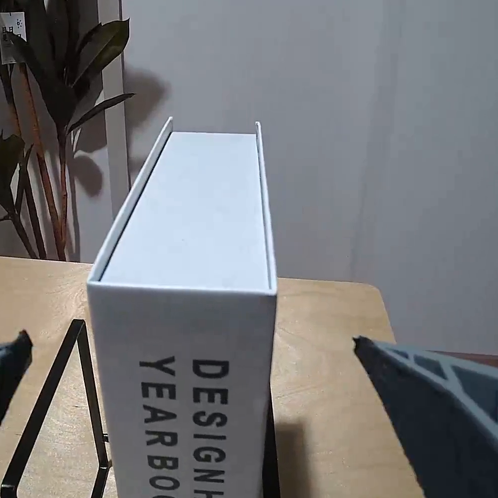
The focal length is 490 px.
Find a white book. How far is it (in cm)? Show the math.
Position in the image: (185, 267)
Edge pixels: (100, 379), (269, 391)
Apparent size = √((269 − 100)² + (391 − 379)²) = 169 px
Physical size ≈ 4.6 cm
Depth = focal length × physical size ÷ apparent size = 490 × 4.6 ÷ 169 = 13.3 cm
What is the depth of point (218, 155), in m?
0.22
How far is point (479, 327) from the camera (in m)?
1.49
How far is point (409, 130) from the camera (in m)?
1.29
